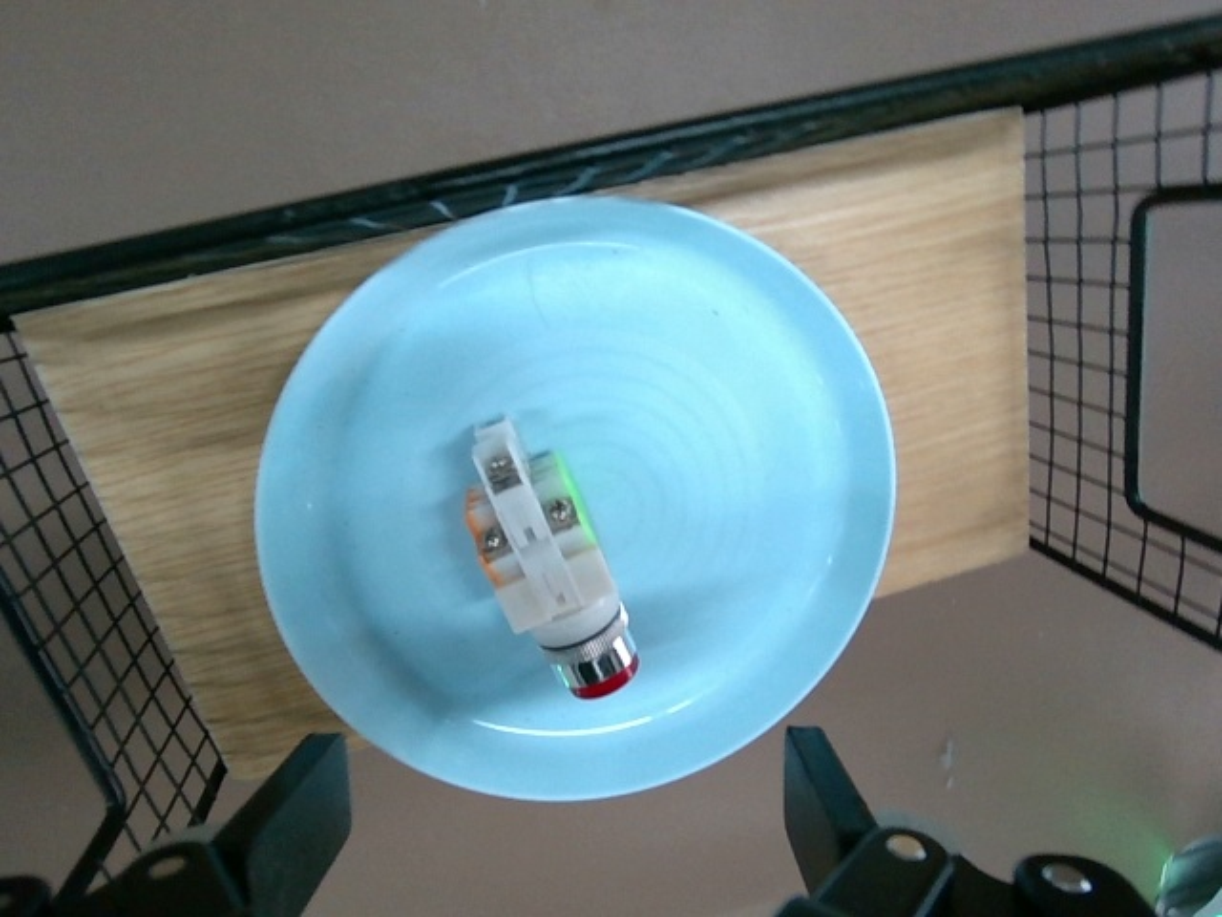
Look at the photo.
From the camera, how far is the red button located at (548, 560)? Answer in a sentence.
That's 19.2 centimeters.

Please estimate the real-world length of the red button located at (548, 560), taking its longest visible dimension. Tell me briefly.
Estimated 8.4 centimeters.

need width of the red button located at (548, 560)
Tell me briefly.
About 2.9 centimeters, judging by the image.

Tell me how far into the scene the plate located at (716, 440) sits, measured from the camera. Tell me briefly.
About 23.3 centimeters from the camera.

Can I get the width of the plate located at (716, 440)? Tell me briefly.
18.5 centimeters

